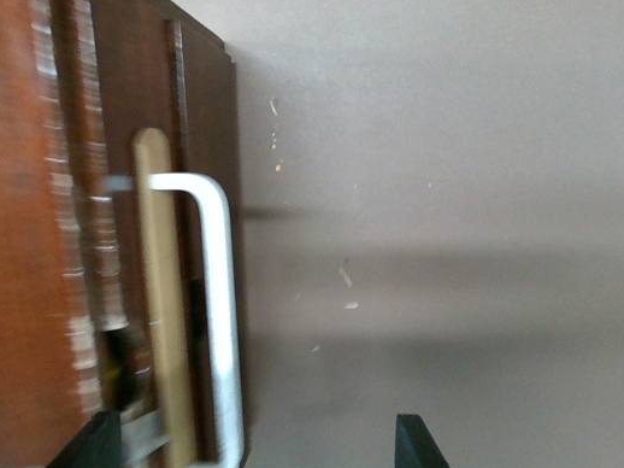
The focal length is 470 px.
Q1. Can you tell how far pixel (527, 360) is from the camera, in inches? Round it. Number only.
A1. 14

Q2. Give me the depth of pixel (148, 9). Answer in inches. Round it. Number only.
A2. 8

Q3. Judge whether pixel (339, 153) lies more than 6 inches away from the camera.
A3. yep

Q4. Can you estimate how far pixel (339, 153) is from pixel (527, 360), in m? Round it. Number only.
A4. 0.21

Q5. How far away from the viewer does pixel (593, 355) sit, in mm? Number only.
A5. 355

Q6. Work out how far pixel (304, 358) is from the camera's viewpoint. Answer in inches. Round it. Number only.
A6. 15

